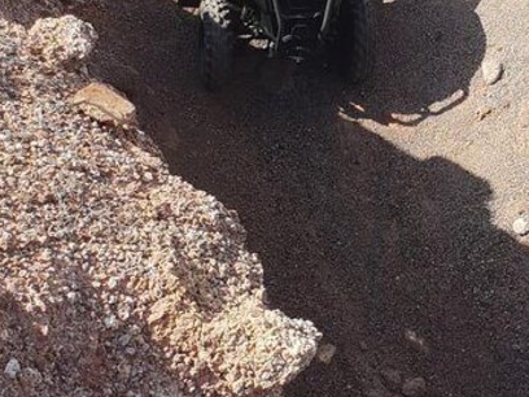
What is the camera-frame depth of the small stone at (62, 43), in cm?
645.3
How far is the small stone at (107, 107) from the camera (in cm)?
609.8
